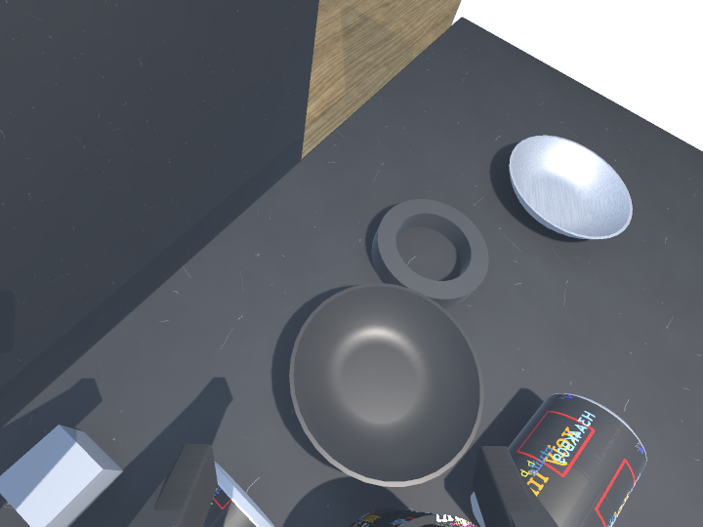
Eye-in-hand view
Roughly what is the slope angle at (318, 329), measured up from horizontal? 52°.
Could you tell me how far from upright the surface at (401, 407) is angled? 90°.
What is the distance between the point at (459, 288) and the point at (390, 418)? 5.1 inches.
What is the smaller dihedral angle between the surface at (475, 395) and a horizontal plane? 61°.
